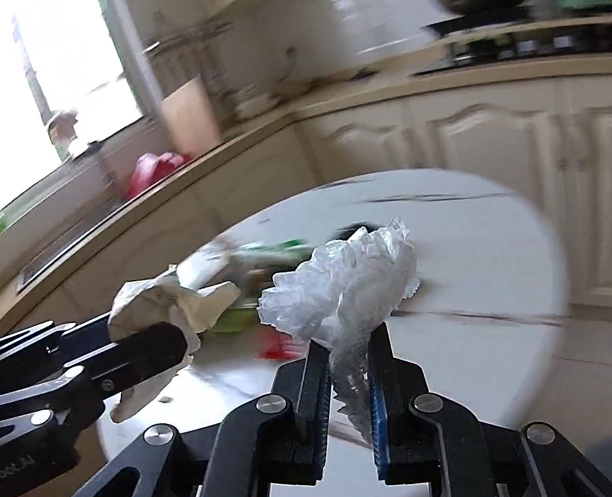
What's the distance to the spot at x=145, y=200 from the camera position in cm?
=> 78.2 cm
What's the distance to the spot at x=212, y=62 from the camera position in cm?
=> 136.0 cm
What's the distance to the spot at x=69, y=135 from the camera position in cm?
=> 90.4 cm
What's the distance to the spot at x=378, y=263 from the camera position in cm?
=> 12.3 cm
